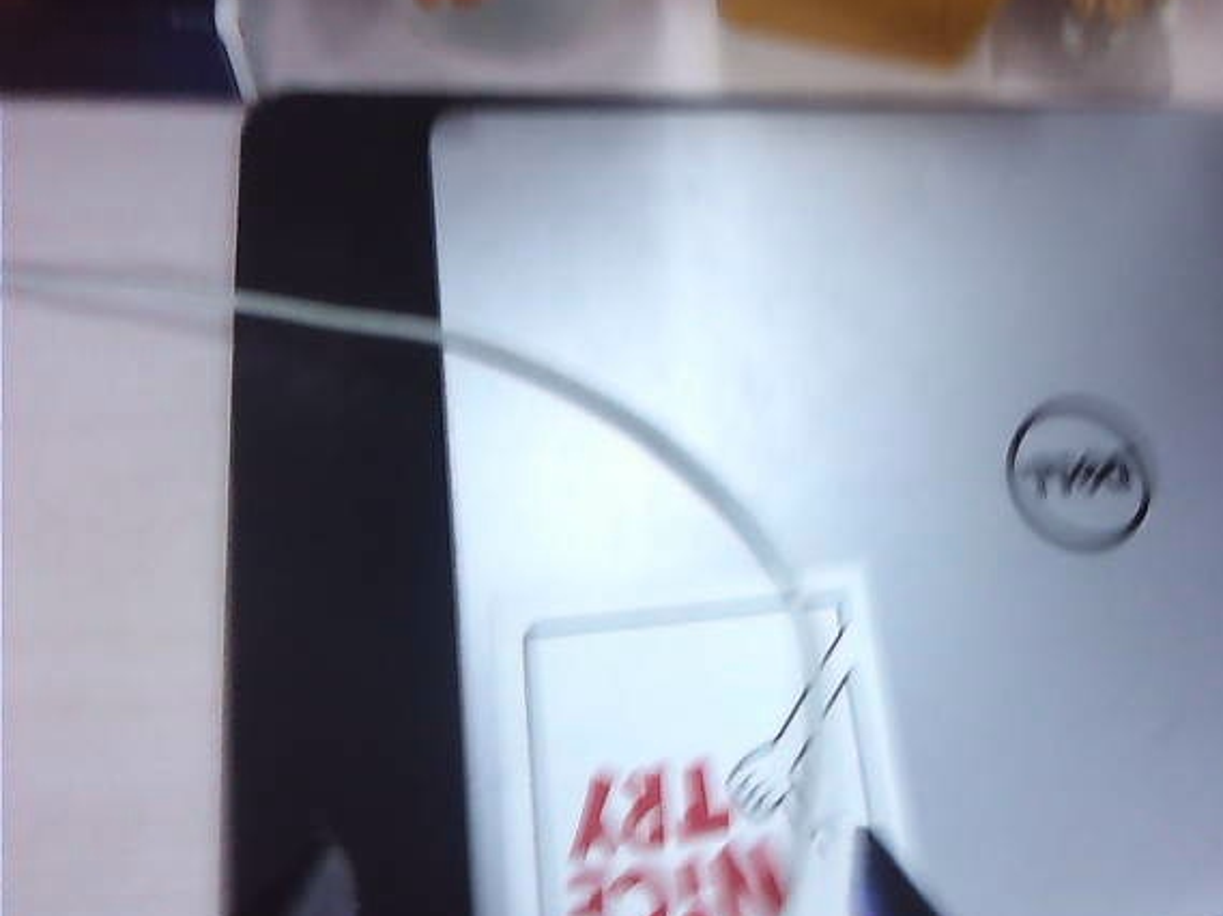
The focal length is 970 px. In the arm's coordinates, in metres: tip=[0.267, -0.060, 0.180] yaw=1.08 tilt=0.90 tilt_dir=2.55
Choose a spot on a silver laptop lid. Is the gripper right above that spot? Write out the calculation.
Silver laptop lid: at (968, 379)
Going straight down, the gripper lands at: (589, 821)
Error right in the image ≈ 0.095 m
Error up in the image ≈ 0.113 m
Image right, in the arm's axes = (cos(yaw), sin(yaw)) = (cos(1.08), sin(1.08)) = (0.471, 0.882)
Image up, in the arm's axes = (-sin(yaw), cos(yaw)) = (-0.882, 0.471)
Move = error right × image right + error up × image up = 0.095 × (0.471, 0.882) + 0.113 × (-0.882, 0.471) = (-0.055, 0.137) m
Target = tip + move = (0.267, -0.060) + (-0.055, 0.137) = (0.212, 0.077) m
Distance to move = √((-0.055)² + 0.137²) = 0.148 m
Lined up (within 0.02 m)? 0.148 ≥ 0.02, so no
